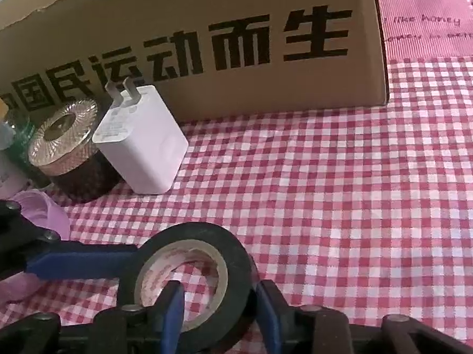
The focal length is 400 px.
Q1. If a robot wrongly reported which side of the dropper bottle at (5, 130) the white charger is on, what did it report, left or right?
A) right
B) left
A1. B

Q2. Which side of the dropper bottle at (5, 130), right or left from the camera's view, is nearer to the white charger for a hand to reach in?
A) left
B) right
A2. B

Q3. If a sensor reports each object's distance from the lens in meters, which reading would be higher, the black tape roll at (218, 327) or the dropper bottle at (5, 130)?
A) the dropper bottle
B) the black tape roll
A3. A

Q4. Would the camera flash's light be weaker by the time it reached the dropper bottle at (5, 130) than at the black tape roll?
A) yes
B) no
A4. A

